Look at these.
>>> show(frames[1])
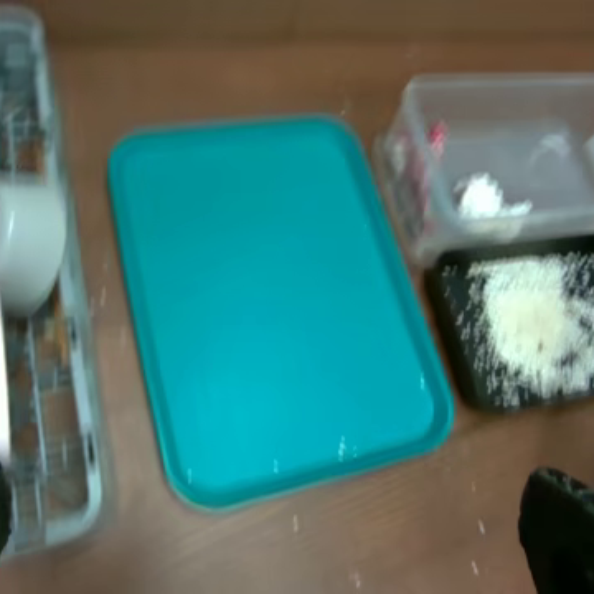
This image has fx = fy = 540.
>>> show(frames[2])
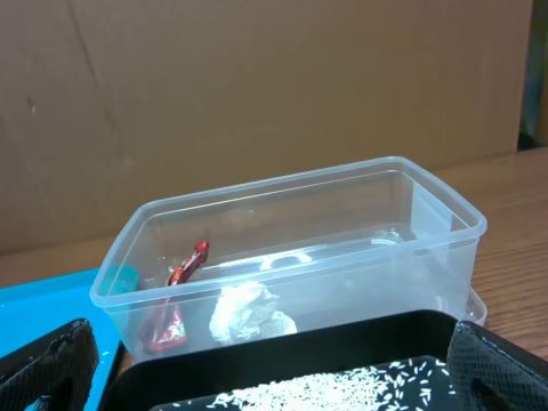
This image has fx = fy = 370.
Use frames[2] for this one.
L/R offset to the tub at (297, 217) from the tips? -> 3 centimeters to the right.
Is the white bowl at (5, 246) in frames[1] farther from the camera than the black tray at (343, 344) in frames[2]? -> Yes.
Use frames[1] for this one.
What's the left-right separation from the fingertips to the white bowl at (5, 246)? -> 21 centimeters to the left.
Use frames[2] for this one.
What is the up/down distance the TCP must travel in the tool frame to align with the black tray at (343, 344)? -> 15 centimeters down.
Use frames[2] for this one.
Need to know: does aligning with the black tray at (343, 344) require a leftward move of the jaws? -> No.
